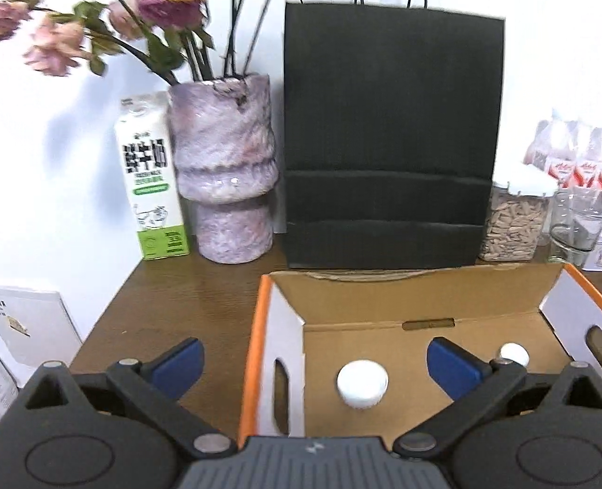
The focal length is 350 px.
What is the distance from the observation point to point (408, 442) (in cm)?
5.8

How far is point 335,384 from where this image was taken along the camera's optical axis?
0.29 m

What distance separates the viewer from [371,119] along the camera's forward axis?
1.232 feet

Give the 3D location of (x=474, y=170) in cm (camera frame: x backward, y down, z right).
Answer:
(-38.2, -9.2, 21.0)

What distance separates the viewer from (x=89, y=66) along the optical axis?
11.65 inches

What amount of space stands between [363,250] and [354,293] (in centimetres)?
12.4

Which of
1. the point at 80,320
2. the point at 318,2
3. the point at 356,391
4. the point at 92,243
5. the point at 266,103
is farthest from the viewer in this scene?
the point at 80,320

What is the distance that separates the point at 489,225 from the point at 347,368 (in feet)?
0.95

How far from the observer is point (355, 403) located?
262 millimetres

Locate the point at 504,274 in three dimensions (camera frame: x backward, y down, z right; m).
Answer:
(-0.319, 0.030, 0.211)

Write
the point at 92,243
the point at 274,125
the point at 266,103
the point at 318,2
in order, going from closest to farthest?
the point at 318,2, the point at 266,103, the point at 274,125, the point at 92,243

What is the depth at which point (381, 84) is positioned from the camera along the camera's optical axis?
357 mm

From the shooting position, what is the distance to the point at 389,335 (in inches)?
13.37

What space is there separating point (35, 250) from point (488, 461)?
34.62 inches

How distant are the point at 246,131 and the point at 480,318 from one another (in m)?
0.34

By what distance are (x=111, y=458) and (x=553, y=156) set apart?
22.99 inches

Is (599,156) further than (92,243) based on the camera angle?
No

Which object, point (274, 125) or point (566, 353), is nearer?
point (566, 353)

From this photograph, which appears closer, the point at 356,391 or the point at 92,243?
the point at 356,391

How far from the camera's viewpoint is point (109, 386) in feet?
0.27

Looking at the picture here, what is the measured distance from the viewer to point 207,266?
47.4cm

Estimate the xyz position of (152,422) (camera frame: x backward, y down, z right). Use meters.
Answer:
(-0.066, 0.039, -0.033)

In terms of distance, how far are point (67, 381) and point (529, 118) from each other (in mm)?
612
